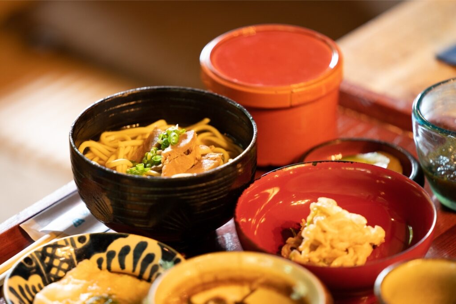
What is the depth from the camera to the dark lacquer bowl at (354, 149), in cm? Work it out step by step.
Edges: (301, 155), (425, 180)
Physical size across the view: about 10.5 cm
Size in the image = sqrt((425 - 301)^2 + (180 - 155)^2) = 126 px
Focal length: about 1220 px
Depth = focal length * physical size / size in the image = 1220 * 10.5 / 126 = 101.7 cm
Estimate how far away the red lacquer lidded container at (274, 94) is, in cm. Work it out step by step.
Edges: (201, 77), (342, 77)
Physical size across the view: about 11.8 cm
Size in the image = 342 - 201 = 141 px
Depth = focal length * physical size / size in the image = 1220 * 11.8 / 141 = 102.1 cm
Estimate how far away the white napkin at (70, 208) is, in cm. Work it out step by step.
Edges: (19, 225), (74, 183)
Physical size across the view: about 5.4 cm
Size in the image = sqrt((74 - 19)^2 + (225 - 183)^2) = 69 px
Depth = focal length * physical size / size in the image = 1220 * 5.4 / 69 = 95.5 cm
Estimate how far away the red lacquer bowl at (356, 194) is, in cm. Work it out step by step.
Edges: (234, 223), (436, 223)
Physical size across the view: about 14.9 cm
Size in the image = 436 - 234 = 202 px
Depth = focal length * physical size / size in the image = 1220 * 14.9 / 202 = 90.0 cm
